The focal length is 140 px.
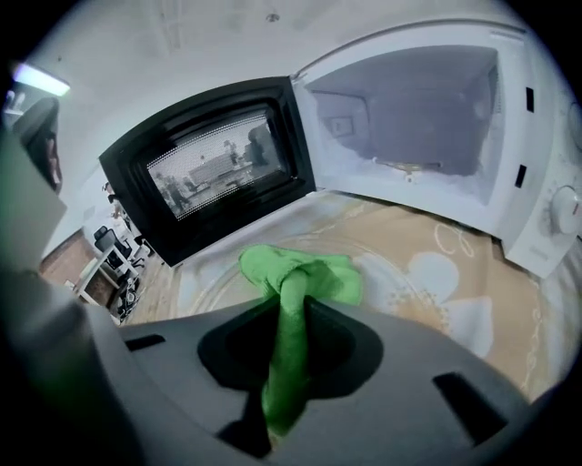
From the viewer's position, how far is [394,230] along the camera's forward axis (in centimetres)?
16.4

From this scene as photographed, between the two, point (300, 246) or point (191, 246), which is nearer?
point (300, 246)

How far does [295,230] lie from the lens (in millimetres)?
221

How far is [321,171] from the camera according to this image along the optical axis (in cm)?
27.6

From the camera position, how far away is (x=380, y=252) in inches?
5.70

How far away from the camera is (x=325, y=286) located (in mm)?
111

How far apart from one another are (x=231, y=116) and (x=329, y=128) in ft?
0.743

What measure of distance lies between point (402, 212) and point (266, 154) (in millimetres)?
256

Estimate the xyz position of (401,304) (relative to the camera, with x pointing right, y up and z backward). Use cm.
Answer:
(9.7, -6.7, -9.5)

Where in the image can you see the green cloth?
(305, 272)

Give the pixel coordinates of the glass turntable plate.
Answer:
[214, 285]

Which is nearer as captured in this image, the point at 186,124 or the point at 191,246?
the point at 186,124

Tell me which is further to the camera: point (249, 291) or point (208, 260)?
point (208, 260)

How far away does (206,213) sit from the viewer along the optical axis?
0.731 ft

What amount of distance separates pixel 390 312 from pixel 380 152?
408 millimetres

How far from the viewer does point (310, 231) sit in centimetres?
21.0

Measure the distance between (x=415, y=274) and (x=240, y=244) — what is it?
248 millimetres

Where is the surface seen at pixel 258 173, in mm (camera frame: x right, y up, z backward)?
(-64, 106, -243)

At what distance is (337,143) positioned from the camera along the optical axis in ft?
1.006

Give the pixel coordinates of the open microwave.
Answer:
(409, 119)
